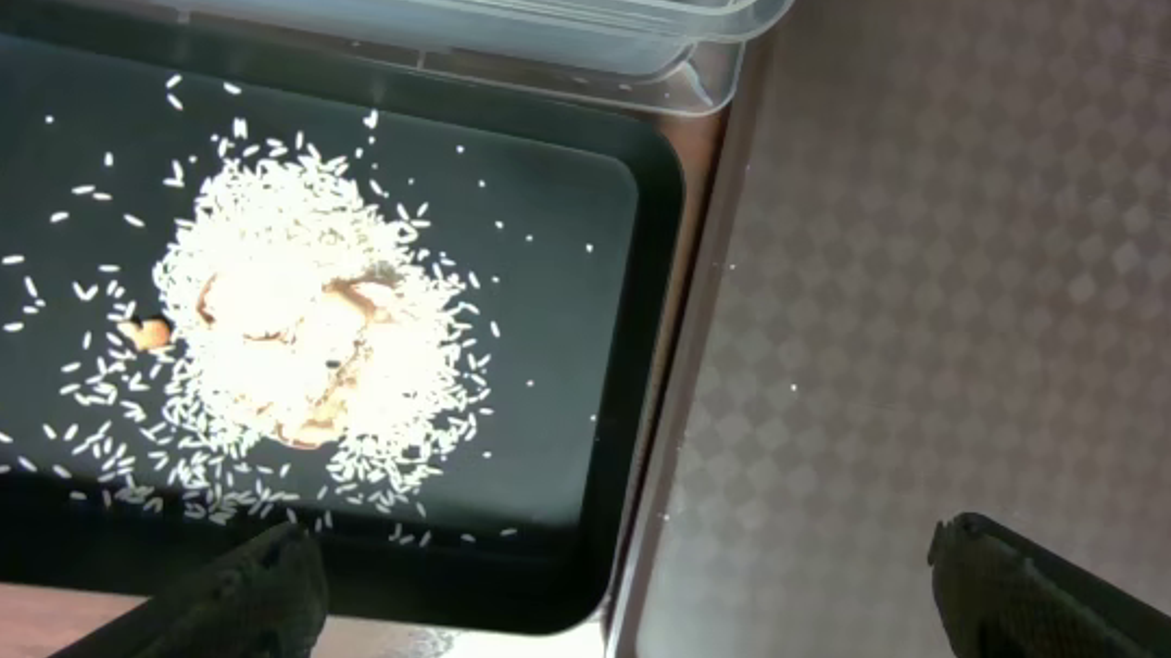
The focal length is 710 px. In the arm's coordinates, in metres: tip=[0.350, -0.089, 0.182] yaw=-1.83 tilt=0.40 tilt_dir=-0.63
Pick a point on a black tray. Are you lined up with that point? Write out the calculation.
Black tray: at (40, 57)
Going straight down, the gripper lands at: (546, 353)
Offset right in the image ≈ -0.178 m
Offset up in the image ≈ 0.107 m
Image right, in the arm's axes = (cos(yaw), sin(yaw)) = (cos(-1.83), sin(-1.83)) = (-0.256, -0.967)
Image up, in the arm's axes = (-sin(yaw), cos(yaw)) = (0.967, -0.256)
Move = offset right × image right + offset up × image up = -0.178 × (-0.256, -0.967) + 0.107 × (0.967, -0.256) = (0.149, 0.145) m
Goal = tip + move = (0.350, -0.089) + (0.149, 0.145) = (0.499, 0.056) m
Length of the move = √(0.149² + 0.145²) = 0.208 m
Lined up (within 0.02 m)? 0.208 ≥ 0.02, so no
